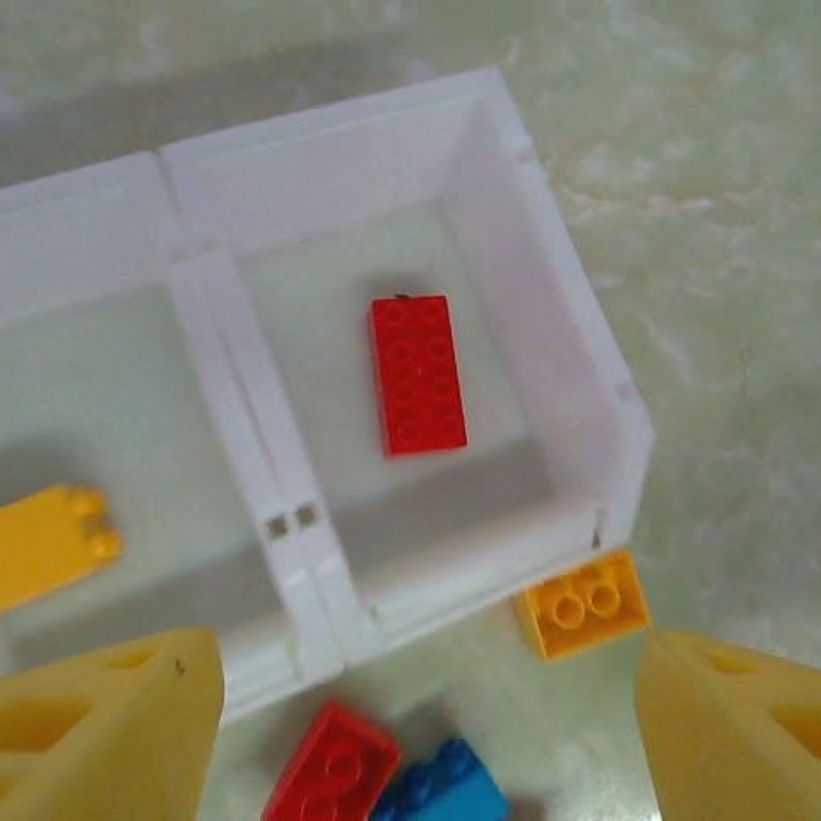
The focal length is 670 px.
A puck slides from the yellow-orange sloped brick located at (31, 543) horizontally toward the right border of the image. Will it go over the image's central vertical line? yes
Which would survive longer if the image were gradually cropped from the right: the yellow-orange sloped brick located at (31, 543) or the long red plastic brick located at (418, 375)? the yellow-orange sloped brick
